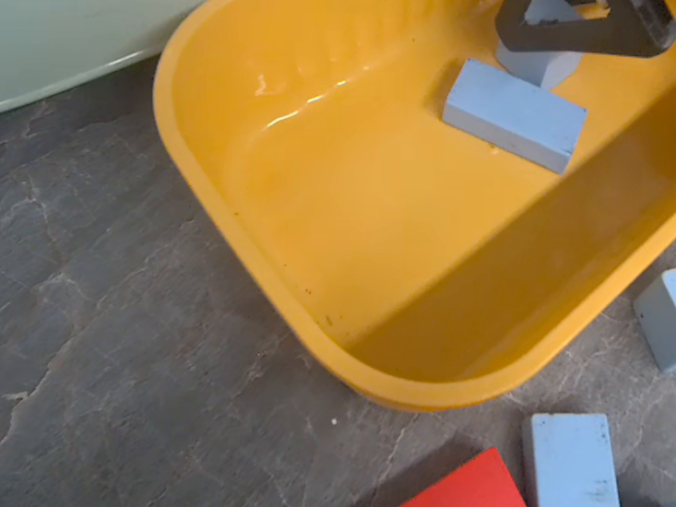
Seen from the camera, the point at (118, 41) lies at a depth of 0.26m.
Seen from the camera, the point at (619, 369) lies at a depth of 0.24m.
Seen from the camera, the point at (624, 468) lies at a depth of 0.22m.
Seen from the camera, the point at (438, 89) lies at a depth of 0.28m.
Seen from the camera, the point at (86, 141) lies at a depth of 0.28m.
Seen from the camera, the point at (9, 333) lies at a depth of 0.25m.
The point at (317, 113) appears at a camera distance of 0.28m.
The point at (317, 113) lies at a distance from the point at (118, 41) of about 0.08m.
